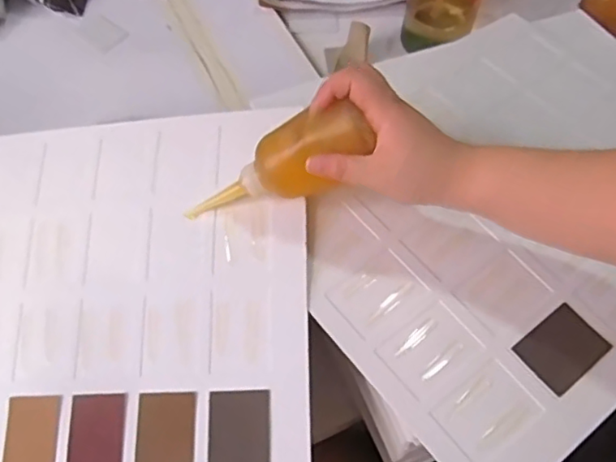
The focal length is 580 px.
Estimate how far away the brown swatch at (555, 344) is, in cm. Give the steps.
Edge pixels: (587, 323), (535, 375)
Actual span ≈ 5.7 cm
Span in pixels = sqrt((587 - 535)^2 + (375 - 323)^2) = 74 px
Distance from the camera = focal length * actual span / span in pixels = 580 * 5.7 / 74 = 44.7 cm
